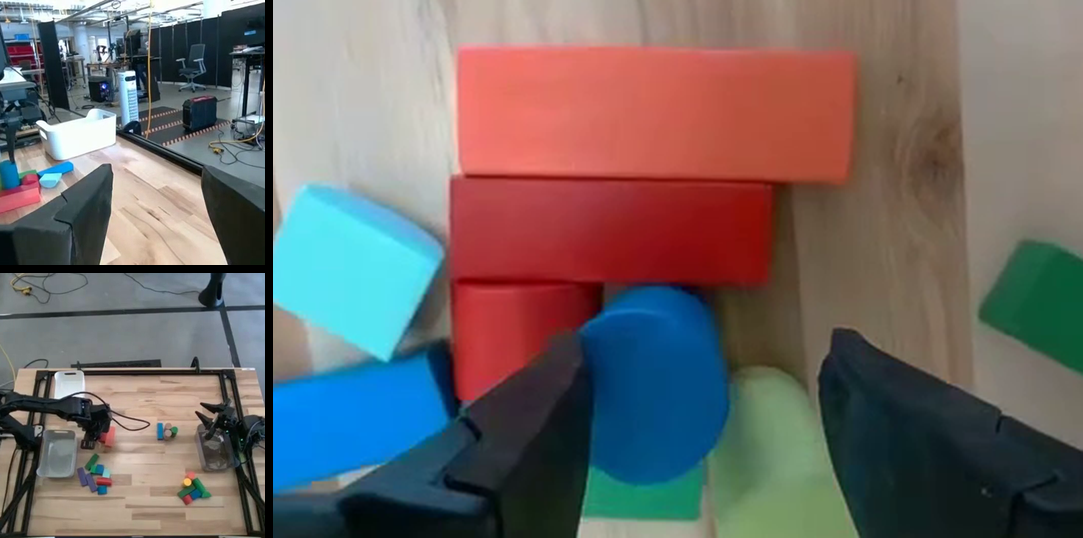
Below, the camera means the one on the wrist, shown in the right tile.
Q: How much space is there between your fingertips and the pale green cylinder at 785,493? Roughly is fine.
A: approx 27 millimeters
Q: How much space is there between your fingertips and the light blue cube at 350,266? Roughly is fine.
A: approx 91 millimeters
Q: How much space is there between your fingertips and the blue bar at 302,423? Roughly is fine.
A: approx 112 millimeters
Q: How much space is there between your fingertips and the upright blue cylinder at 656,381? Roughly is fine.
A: approx 8 millimeters
